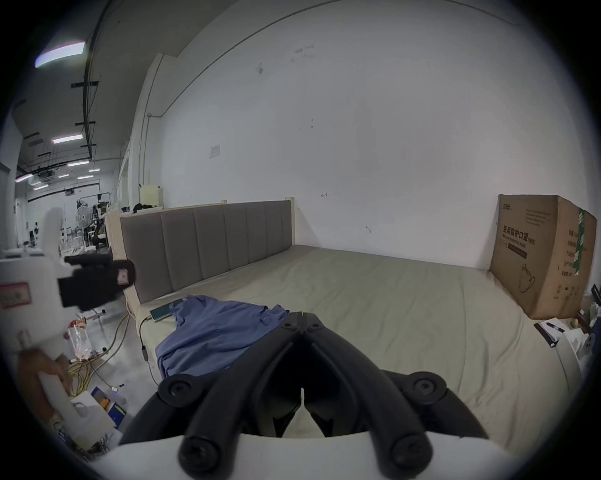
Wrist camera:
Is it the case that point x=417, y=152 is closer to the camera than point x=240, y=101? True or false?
true

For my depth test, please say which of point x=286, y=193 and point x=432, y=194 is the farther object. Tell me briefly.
Point x=286, y=193 sits farther back.

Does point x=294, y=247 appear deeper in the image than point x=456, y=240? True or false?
true

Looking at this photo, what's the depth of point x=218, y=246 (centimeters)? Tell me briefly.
82.8 cm.

